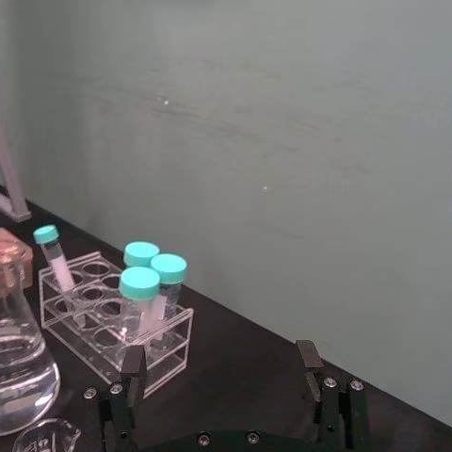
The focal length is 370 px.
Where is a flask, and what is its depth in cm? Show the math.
Location: (0, 348)
Edge pixels: (2, 435), (15, 243)
Apparent span = sqrt((15 - 2)^2 + (435 - 243)^2) = 192 px
Real span ≈ 15.2 cm
Depth = focal length * real span / apparent span = 370 * 15.2 / 192 = 29.3 cm
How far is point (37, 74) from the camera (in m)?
1.215
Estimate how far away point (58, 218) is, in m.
0.696
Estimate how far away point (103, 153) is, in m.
1.123
